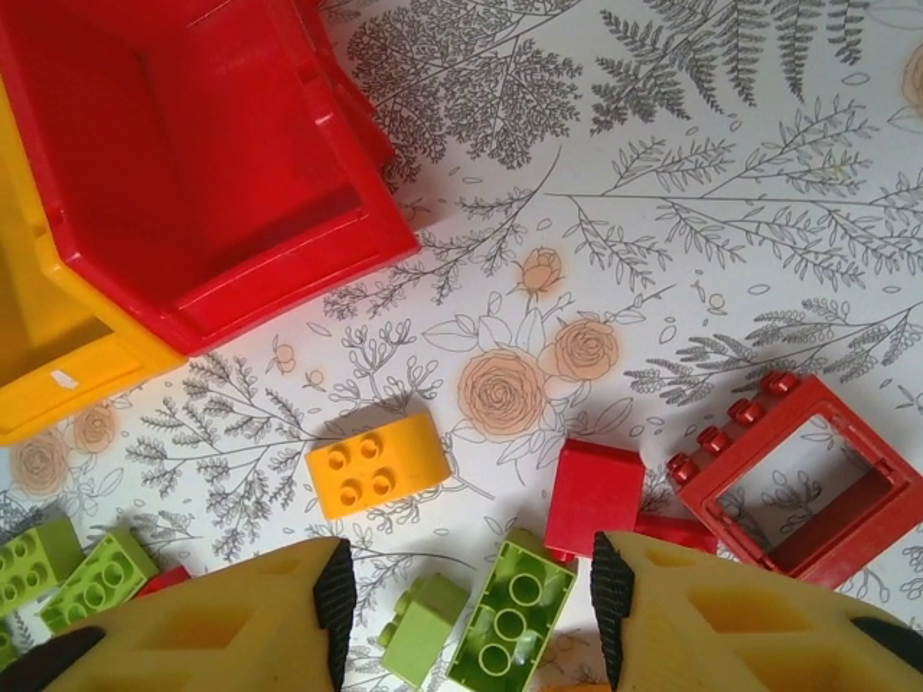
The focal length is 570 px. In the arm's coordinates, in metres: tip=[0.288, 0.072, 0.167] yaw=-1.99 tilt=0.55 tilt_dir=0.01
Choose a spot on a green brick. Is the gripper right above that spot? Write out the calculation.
Green brick: pixel (113, 573)
Where the gripper would land: (558, 448)
Error right in the image ≈ -0.223 m
Error up in the image ≈ -0.064 m
Image right, in the arm's axes = (cos(yaw), sin(yaw)) = (cos(-1.99), sin(-1.99)) = (-0.407, -0.913)
Image up, in the arm's axes = (-sin(yaw), cos(yaw)) = (0.913, -0.407)
Move = error right · image right + error up · image up = -0.223 · (-0.407, -0.913) + (-0.064) · (0.913, -0.407) = (0.032, 0.230) m
Goal = tip + move = (0.288, 0.072) + (0.032, 0.230) = (0.320, 0.302) m
Distance to move = √(0.032² + 0.230²) = 0.232 m
Lined up (within 0.02 m)? 0.232 ≥ 0.02, so no
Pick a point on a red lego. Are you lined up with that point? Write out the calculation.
Red lego: pixel (880, 508)
Where the gripper would land: (558, 448)
Error right in the image ≈ 0.111 m
Error up in the image ≈ -0.015 m
Image right, in the arm's axes = (cos(yaw), sin(yaw)) = (cos(-1.99), sin(-1.99)) = (-0.407, -0.913)
Image up, in the arm's axes = (-sin(yaw), cos(yaw)) = (0.913, -0.407)
Move = error right · image right + error up · image up = 0.111 · (-0.407, -0.913) + (-0.015) · (0.913, -0.407) = (-0.059, -0.095) m
Goal = tip + move = (0.288, 0.072) + (-0.059, -0.095) = (0.229, -0.023) m
Distance to move = √((-0.059)² + (-0.095)²) = 0.112 m
Lined up (within 0.02 m)? 0.112 ≥ 0.02, so no
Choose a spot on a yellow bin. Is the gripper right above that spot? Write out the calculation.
Yellow bin: pixel (43, 368)
Where the gripper would land: (558, 448)
Error right in the image ≈ -0.225 m
Error up in the image ≈ 0.039 m
Image right, in the arm's axes = (cos(yaw), sin(yaw)) = (cos(-1.99), sin(-1.99)) = (-0.407, -0.913)
Image up, in the arm's axes = (-sin(yaw), cos(yaw)) = (0.913, -0.407)
Move = error right · image right + error up · image up = -0.225 · (-0.407, -0.913) + 0.039 · (0.913, -0.407) = (0.127, 0.190) m
Goal = tip + move = (0.288, 0.072) + (0.127, 0.190) = (0.415, 0.262) m
Distance to move = √(0.127² + 0.190²) = 0.229 m
Lined up (within 0.02 m)? 0.229 ≥ 0.02, so no
